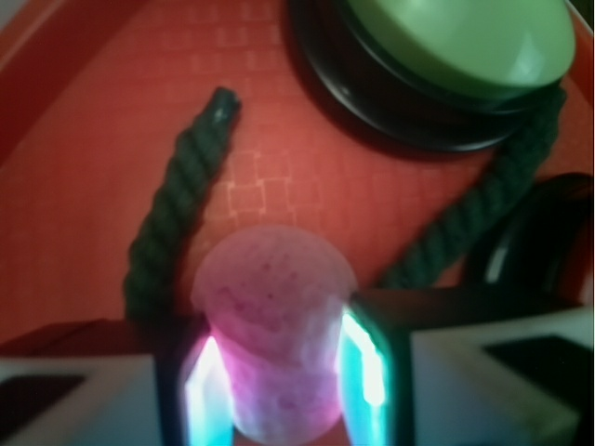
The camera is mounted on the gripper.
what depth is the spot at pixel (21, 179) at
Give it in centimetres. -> Its depth is about 8.1 cm.
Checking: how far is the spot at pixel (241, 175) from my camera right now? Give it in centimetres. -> Close to 8.8 cm.
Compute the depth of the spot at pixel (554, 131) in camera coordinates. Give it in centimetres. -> Approximately 8.9 cm.
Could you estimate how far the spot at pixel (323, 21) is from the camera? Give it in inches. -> The spot at pixel (323, 21) sits about 2.9 in away.
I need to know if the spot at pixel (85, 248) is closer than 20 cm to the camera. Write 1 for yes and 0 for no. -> 1
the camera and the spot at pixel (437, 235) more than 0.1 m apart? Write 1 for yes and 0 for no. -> 0
